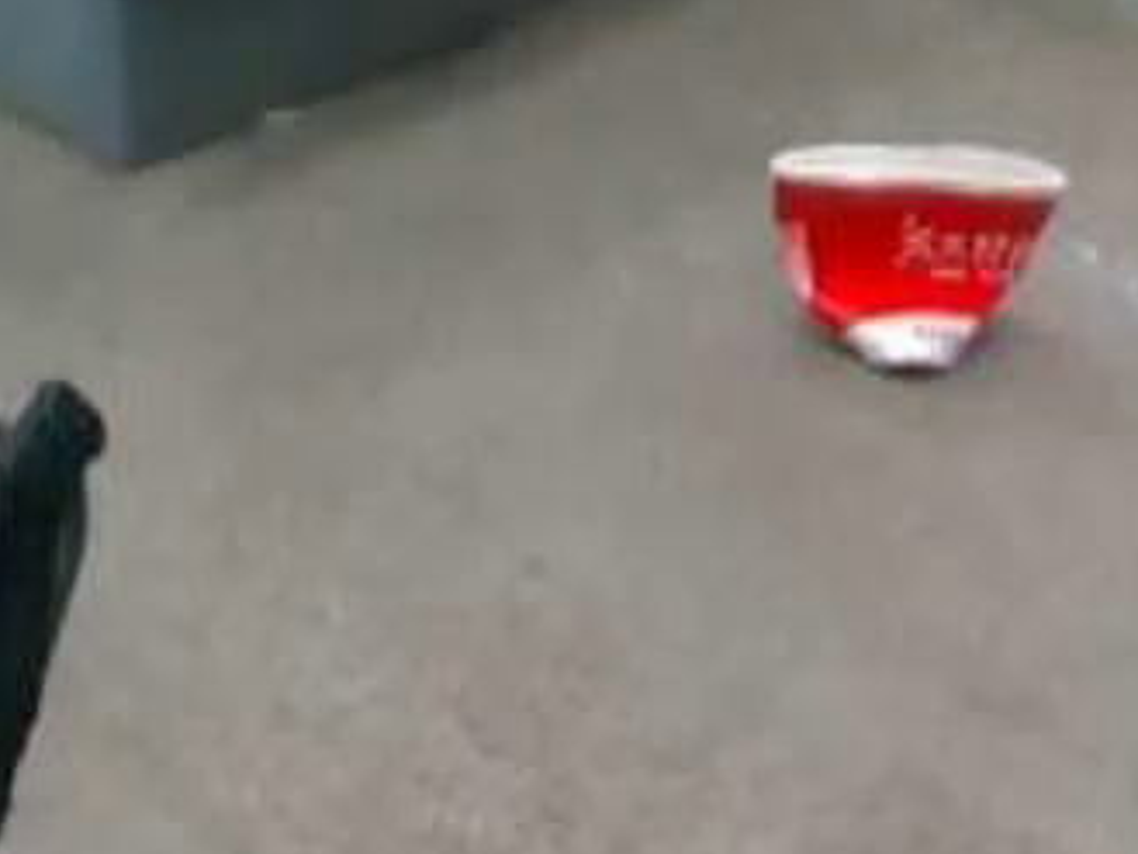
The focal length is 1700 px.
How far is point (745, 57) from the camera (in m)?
1.24
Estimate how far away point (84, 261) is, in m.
0.94
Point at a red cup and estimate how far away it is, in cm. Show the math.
Location: (918, 247)
Edges: (783, 259), (1035, 259)
Size in pixels = 1035 − 783 = 252 px
True size ≈ 13.7 cm
Depth = focal length × true size / size in pixels = 1700 × 13.7 / 252 = 92.4 cm
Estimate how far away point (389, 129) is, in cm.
109.8
